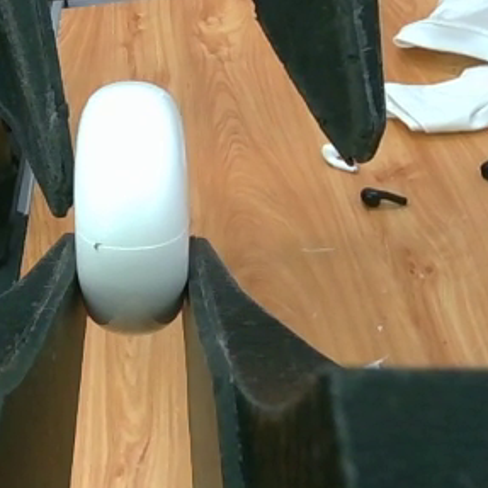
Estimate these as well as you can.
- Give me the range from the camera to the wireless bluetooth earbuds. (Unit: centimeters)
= 47.8
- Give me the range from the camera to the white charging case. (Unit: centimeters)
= 11.1
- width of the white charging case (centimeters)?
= 2.0
